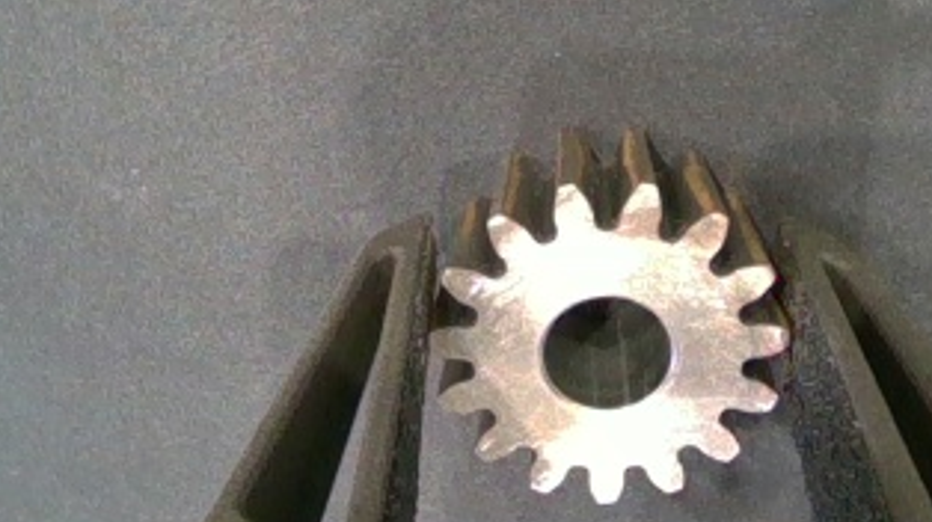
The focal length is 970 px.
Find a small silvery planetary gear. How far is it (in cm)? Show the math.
Pixel: (609, 277)
Edge pixels: (444, 283), (782, 348)
Apparent span = √((782 − 444)² + (348 − 283)²) = 344 px
Physical span ≈ 4.2 cm
Depth = focal length × physical span / apparent span = 970 × 4.2 / 344 = 11.8 cm
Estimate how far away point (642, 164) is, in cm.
11.5
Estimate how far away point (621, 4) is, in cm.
12.0
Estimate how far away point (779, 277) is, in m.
0.12
